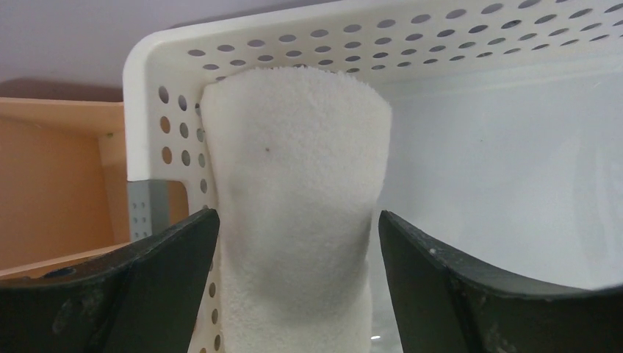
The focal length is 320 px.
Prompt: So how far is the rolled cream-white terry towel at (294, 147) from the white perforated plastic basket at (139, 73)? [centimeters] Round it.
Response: About 8 centimeters apart.

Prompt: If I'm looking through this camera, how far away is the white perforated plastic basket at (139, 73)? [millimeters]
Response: Estimated at 139 millimeters.

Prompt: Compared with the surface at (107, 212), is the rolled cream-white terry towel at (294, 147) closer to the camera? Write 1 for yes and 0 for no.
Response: 1

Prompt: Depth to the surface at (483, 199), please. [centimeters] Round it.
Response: The camera is 19 centimeters from the surface at (483, 199).

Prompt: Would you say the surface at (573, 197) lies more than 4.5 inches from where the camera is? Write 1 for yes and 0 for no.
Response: 1

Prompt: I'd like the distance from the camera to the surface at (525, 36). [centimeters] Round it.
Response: 16 centimeters from the camera.

